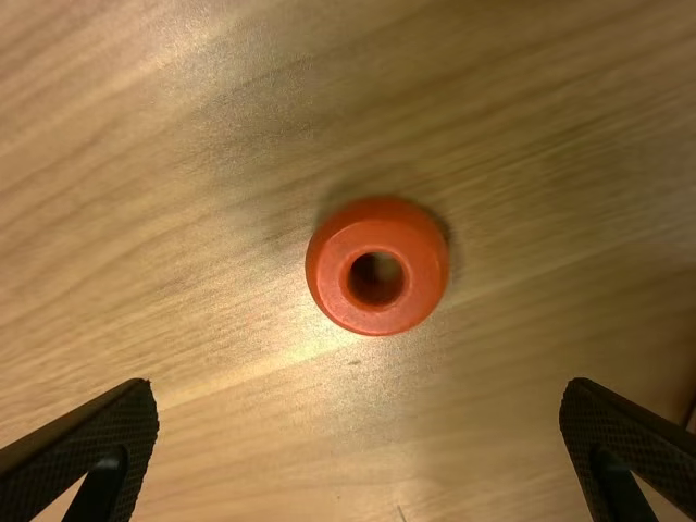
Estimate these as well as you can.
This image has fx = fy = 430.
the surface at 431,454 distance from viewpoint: 171 millimeters
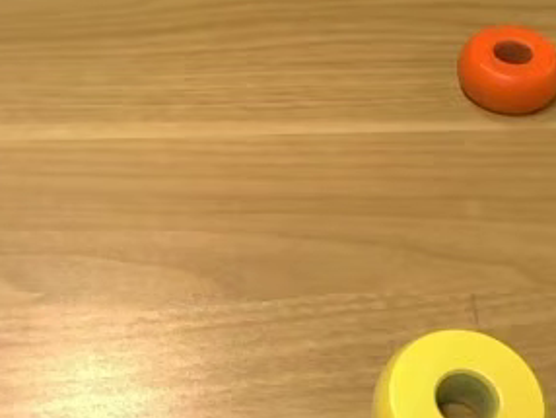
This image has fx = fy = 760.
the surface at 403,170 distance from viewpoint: 294 millimeters
